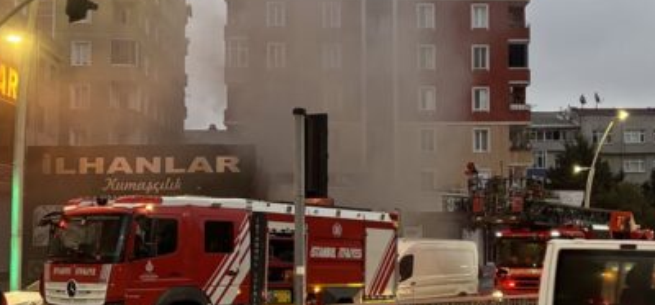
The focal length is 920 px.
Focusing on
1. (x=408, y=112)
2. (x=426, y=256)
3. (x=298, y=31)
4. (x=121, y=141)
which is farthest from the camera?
(x=121, y=141)

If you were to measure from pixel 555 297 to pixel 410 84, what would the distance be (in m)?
21.0

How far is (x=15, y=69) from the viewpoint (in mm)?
28108

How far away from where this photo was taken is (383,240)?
16748mm

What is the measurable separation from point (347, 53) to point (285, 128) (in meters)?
2.67

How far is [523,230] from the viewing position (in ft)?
63.1

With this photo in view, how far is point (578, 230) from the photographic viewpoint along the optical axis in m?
19.5

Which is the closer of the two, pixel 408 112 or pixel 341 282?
pixel 341 282

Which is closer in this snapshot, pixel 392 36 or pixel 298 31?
pixel 298 31

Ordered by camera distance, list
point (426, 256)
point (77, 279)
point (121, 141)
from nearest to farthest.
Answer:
point (77, 279)
point (426, 256)
point (121, 141)

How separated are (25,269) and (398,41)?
41.0 feet

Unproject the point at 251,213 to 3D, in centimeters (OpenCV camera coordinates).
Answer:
(-114, 93, 1407)

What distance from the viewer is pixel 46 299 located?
13120mm

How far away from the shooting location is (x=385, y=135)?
1054 inches

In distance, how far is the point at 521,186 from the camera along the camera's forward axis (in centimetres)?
2286

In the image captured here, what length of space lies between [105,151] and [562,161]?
93.1ft

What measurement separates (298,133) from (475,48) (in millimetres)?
37405

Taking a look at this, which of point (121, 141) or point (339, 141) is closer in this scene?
point (339, 141)

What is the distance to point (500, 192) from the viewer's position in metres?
20.8

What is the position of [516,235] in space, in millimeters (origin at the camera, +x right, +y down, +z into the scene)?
(3991, 1746, 19212)

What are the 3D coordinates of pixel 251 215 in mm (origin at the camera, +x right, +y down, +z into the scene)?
(-1139, 952, 14071)

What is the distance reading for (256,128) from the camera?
980 inches

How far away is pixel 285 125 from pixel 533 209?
759cm
